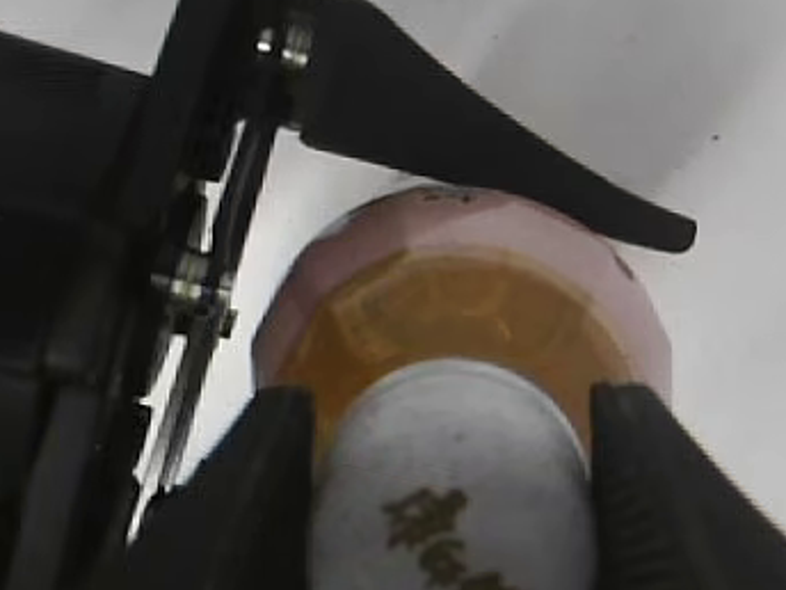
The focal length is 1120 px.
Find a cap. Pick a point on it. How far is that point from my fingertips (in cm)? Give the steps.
Where the fingertips would meet: pixel (456, 472), depth ≈ 12.1 cm
Cap: pixel (453, 554), depth ≈ 10.7 cm
Forward = object depth − fingertip depth = 10.7 − 12.1 = -1.4 cm
Right of the fingertips ≈ 0.0 cm
Down from the fingertips ≈ 0.5 cm
Total distance = √(forward² + right² + down²) = √((-1.4)² + 0.0² + 0.5²) = 1.5 cm
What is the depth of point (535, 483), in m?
0.107
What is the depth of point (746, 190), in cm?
32.1
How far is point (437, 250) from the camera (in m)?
0.147
